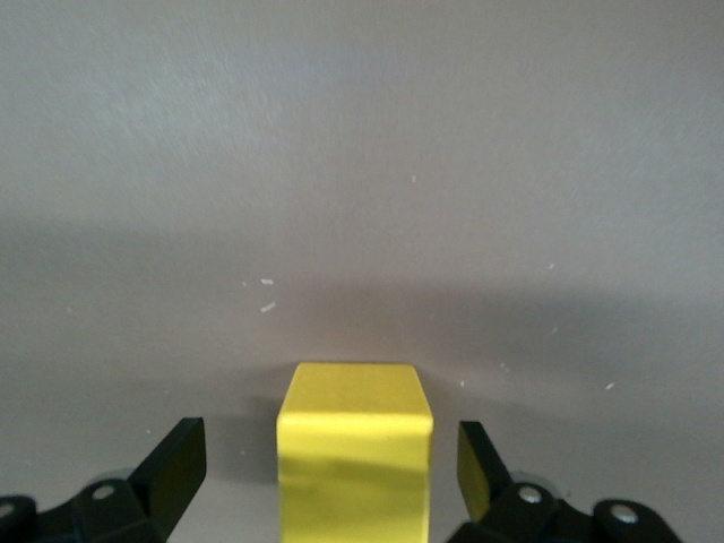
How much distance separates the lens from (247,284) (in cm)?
18.0

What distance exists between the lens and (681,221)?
0.577 feet

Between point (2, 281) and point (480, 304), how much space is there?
0.199m

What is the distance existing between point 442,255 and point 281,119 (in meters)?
0.084

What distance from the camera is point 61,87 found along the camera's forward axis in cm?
16.9

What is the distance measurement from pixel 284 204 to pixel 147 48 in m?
0.079

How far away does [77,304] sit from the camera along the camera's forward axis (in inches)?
7.17

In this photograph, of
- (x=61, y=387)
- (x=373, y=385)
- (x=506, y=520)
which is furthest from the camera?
(x=61, y=387)

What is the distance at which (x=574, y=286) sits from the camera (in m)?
0.180

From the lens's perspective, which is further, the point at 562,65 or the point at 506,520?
the point at 562,65

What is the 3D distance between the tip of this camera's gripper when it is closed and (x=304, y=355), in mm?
36

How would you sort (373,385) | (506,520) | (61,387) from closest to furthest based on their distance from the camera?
(506,520), (373,385), (61,387)

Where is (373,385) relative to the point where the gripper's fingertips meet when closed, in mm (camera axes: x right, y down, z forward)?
(14, -18, 1)

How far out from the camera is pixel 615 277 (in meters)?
0.179

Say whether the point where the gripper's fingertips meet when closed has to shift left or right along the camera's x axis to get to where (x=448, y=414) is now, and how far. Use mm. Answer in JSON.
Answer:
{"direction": "right", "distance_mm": 47}

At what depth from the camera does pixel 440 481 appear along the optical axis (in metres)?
0.194

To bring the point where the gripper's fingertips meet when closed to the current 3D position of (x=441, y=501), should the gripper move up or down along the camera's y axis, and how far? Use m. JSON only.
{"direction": "down", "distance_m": 0.043}

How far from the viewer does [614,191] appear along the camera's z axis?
0.174 meters

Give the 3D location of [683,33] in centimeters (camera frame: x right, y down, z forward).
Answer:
(12.1, -9.1, 16.5)

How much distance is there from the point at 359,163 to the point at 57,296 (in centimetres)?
13.8

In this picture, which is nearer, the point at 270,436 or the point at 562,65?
the point at 562,65

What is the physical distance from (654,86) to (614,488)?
0.171m

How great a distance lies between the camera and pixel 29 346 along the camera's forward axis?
185mm

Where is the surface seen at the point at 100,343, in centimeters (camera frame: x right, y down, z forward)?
(-11.2, 3.0, 18.5)

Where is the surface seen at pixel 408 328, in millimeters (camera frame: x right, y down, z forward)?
(18, 23, 183)

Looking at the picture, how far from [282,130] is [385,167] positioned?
0.141ft
